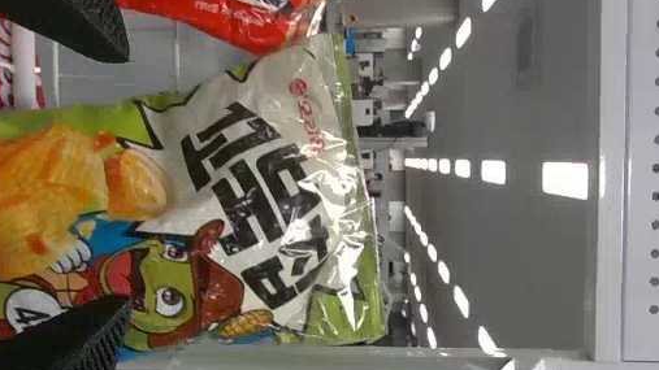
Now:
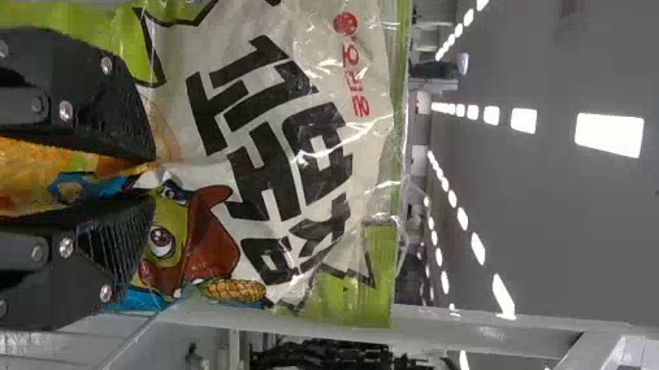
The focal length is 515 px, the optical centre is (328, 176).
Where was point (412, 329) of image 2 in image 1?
[376, 366]
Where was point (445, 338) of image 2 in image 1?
out of view
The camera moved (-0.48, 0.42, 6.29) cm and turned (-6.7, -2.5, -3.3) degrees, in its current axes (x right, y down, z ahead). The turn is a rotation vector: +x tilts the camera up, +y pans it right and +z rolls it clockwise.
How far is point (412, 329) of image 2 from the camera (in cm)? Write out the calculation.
Same point in image 1: (376, 366)
Lens distortion: small
Without the rotation = (376, 366) rotated by (6.7, 2.5, 3.3) degrees = (388, 304)
Disparity in y = 304 - 329 = -25 px
Pixels from centre = 304 - 176 = 128 px
Depth = (focal length · move down - pixels from centre · move ahead) / disparity = (515 · 0.42 - 128 · 6.29) / (-25) = (216.3 - 805.12) / (-25) = -588.82 / (-25) = 23.6 cm
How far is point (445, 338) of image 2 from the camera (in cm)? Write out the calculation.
Same point in image 1: out of view, so can't triangulate
Depth ≈ 24.1 cm
